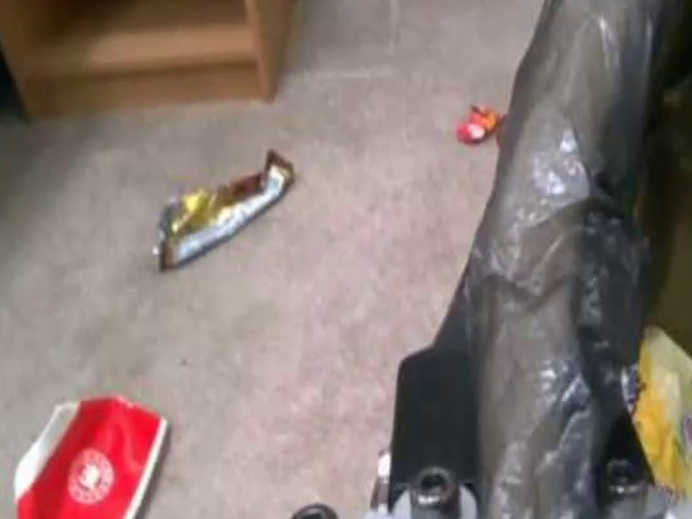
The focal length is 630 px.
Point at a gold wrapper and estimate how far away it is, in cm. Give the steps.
Location: (197, 221)
Edges: (156, 243), (294, 169)
Size in pixels = sqrt((294 - 156)**2 + (243 - 169)**2) = 157 px
Physical size ~ 19.2 cm
Depth = focal length * physical size / size in pixels = 630 * 19.2 / 157 = 77.0 cm
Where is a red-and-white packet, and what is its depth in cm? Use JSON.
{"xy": [82, 479], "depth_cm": 54.5}
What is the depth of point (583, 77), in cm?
12.4
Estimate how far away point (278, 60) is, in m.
1.022
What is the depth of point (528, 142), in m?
0.121
